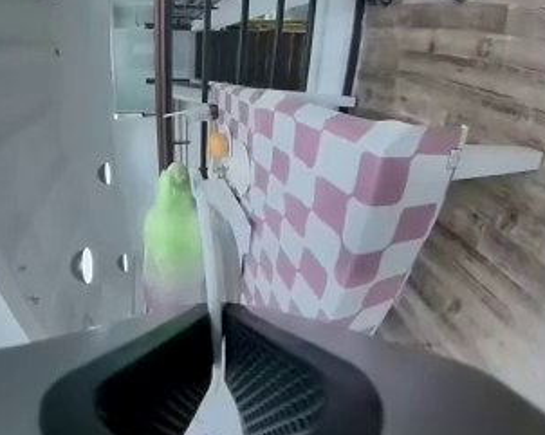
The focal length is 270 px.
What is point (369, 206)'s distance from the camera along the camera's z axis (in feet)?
1.111

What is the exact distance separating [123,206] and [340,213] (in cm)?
632.0

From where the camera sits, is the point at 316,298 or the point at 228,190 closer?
the point at 316,298

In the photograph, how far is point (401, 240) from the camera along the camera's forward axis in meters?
0.400

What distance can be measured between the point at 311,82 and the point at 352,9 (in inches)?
20.04

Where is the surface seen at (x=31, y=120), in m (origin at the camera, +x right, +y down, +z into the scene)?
(-3.401, -1.303, 2.782)

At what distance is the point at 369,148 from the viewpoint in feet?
1.055

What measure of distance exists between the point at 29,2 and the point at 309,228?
4.712 meters

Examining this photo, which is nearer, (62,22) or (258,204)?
(258,204)

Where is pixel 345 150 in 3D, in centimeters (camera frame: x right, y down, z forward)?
(9.9, -8.7, 35.8)

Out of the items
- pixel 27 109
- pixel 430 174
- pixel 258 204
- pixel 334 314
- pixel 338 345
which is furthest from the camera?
pixel 27 109

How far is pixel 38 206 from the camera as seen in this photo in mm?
3172

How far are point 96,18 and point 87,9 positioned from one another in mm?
246

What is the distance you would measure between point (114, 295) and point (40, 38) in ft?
16.995

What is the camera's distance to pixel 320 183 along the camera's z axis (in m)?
0.424

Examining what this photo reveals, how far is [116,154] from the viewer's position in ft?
16.586

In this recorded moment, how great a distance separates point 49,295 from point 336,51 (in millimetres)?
4826

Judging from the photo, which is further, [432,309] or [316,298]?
[432,309]

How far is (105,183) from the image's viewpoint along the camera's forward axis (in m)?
5.044

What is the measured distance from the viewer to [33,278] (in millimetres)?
2974

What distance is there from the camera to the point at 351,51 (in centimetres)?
121.5

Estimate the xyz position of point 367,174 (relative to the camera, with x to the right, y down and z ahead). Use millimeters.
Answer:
(117, -51, 330)

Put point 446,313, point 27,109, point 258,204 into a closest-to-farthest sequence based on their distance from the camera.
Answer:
point 258,204
point 446,313
point 27,109
